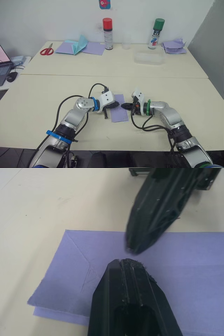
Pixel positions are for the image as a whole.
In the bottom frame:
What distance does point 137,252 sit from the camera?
9.3 centimetres

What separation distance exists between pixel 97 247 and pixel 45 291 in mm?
48

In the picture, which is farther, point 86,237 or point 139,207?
point 86,237

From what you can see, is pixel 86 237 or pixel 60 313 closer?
pixel 60 313

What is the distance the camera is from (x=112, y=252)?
10.1 cm

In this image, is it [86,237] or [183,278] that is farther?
[86,237]

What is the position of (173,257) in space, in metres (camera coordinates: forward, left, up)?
(0.094, -0.042, -0.004)

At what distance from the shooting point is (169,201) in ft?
0.253

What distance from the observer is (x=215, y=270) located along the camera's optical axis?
0.085 meters

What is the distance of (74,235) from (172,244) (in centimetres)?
8.0

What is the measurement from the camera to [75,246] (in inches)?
4.46

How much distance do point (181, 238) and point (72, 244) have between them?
88 millimetres

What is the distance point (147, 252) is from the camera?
10.0 cm

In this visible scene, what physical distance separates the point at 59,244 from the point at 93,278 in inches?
1.91

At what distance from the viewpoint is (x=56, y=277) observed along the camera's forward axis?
0.100 metres

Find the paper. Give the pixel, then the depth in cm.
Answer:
(196, 259), 9.1 cm

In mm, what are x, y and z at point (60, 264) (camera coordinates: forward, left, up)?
(106, 40, -10)

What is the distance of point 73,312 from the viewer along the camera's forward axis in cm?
7.9
